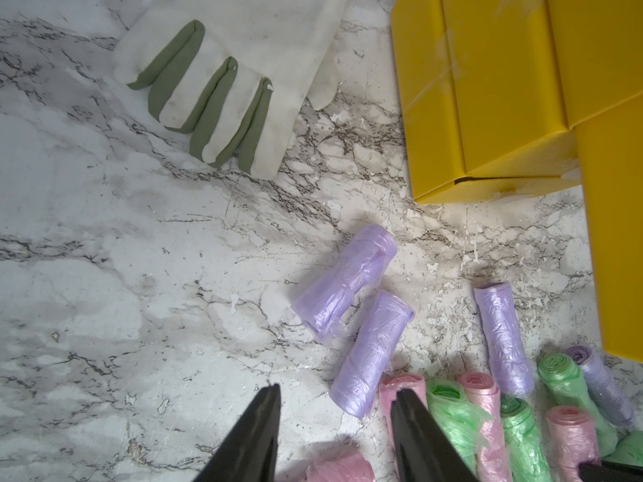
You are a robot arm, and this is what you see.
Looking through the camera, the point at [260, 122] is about 24.1 cm away.
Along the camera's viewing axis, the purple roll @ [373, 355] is 22.3 cm out.
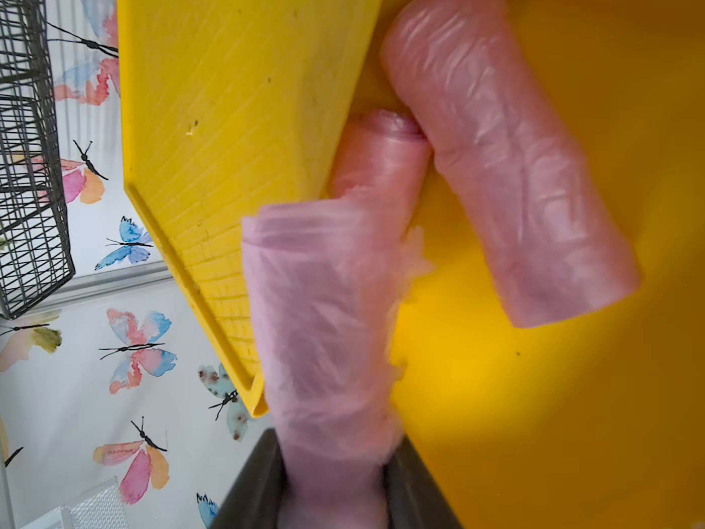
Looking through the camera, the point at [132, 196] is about 23.8 cm away.
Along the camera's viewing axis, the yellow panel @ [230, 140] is 13.5 cm out.
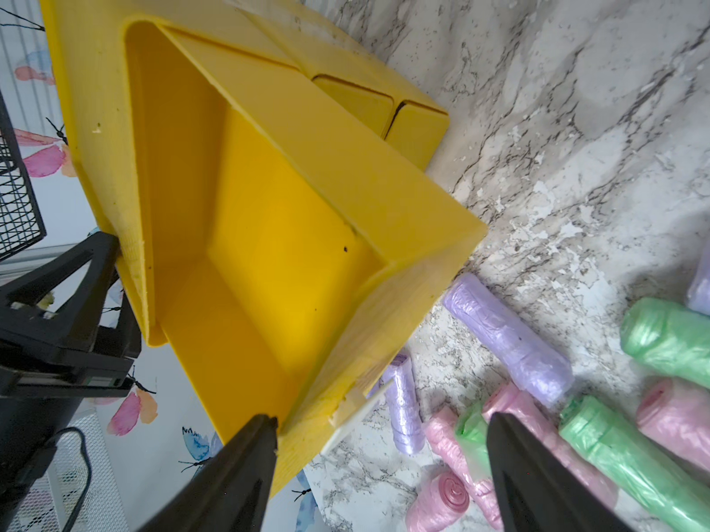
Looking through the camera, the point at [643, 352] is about 16.6 cm away.
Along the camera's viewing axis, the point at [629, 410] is 20.4 cm out.
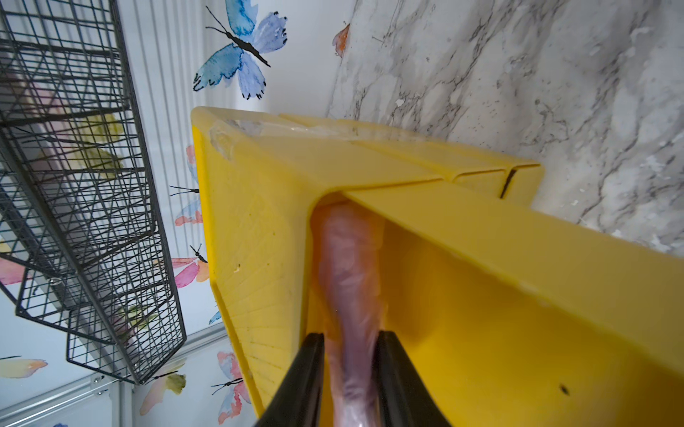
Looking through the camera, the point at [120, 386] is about 50.1 cm away.
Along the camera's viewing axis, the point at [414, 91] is 29.0 cm out.
